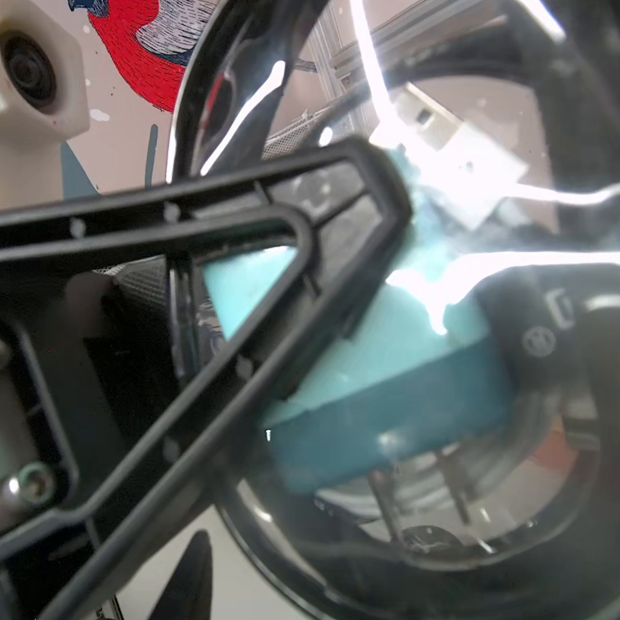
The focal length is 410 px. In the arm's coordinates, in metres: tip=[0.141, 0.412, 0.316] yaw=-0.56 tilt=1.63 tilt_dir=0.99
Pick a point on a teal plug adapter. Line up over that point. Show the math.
Teal plug adapter: pixel (381, 389)
Where the gripper would land: (269, 551)
Offset right in the image ≈ 0.036 m
Offset up in the image ≈ -0.015 m (as if seen from straight overhead; perspective puts the point's pixel above the landing spot)
Image right, in the arm's axes = (cos(yaw), sin(yaw)) = (cos(-0.56), sin(-0.56)) = (0.847, -0.531)
Image up, in the arm's axes = (-sin(yaw), cos(yaw)) = (0.531, 0.847)
Move = offset right × image right + offset up × image up = 0.036 × (0.847, -0.531) + (-0.015) × (0.531, 0.847) = (0.023, -0.032) m
Target = tip + move = (0.141, 0.412) + (0.023, -0.032) = (0.164, 0.380) m
Length of the move = √(0.023² + (-0.032)²) = 0.039 m
Lined up before moving (within 0.02 m)? 0.039 ≥ 0.02, so no
